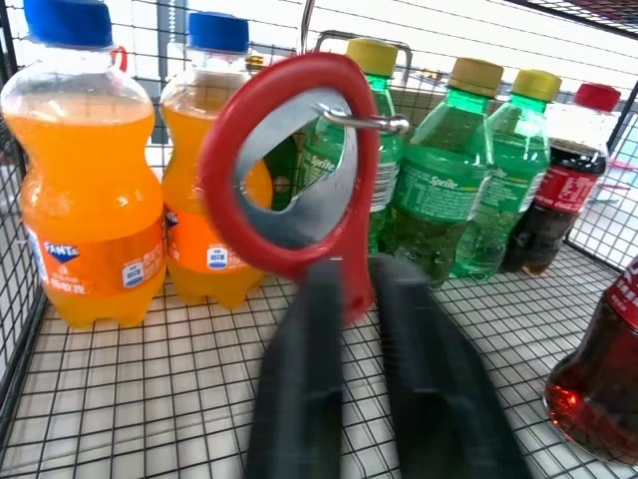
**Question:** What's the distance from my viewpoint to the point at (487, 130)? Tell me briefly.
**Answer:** Maybe 0.256 m.

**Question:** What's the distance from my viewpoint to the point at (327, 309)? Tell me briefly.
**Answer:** Maybe 0.074 m.

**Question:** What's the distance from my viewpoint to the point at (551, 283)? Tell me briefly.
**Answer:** Maybe 0.373 m.

